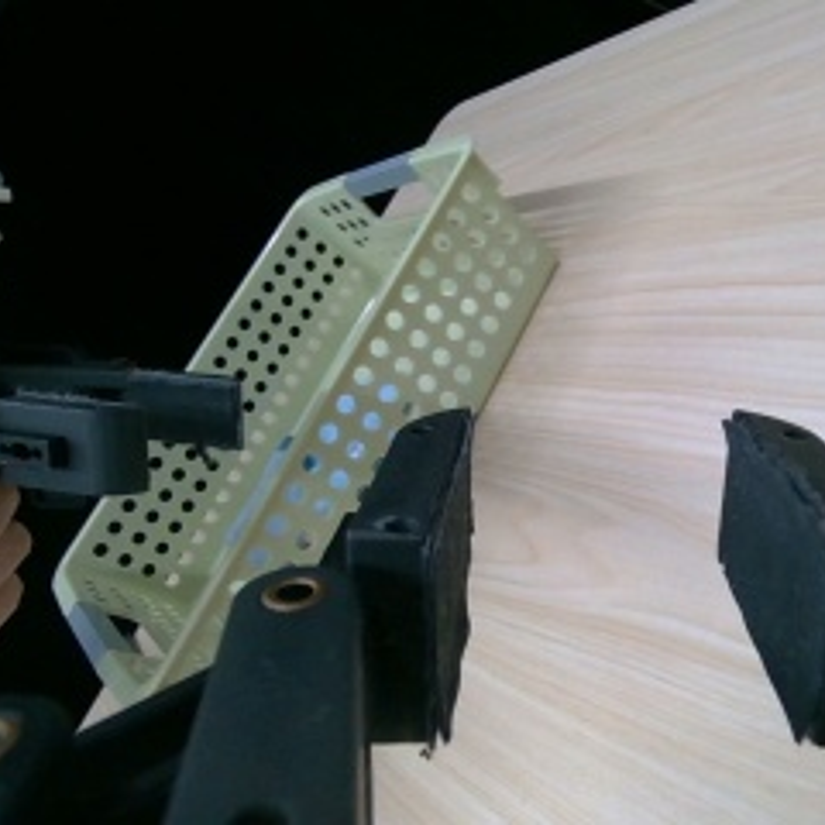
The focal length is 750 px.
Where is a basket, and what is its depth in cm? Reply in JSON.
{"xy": [366, 331], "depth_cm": 33.0}
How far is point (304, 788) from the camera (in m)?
0.048
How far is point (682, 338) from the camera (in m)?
0.316
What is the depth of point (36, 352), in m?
0.266
